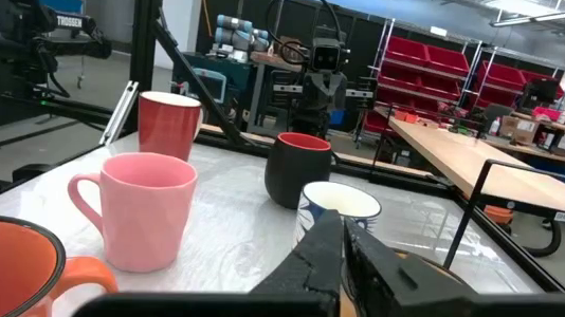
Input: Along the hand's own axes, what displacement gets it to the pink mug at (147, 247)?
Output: 15.9 cm left, 13.4 cm down, 18.1 cm forward
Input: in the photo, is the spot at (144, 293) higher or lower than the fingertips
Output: lower
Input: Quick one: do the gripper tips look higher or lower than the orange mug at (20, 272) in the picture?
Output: higher
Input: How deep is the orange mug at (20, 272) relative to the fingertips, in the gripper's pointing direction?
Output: 7.7 cm
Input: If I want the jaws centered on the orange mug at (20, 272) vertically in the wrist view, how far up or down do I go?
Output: 8.1 cm down
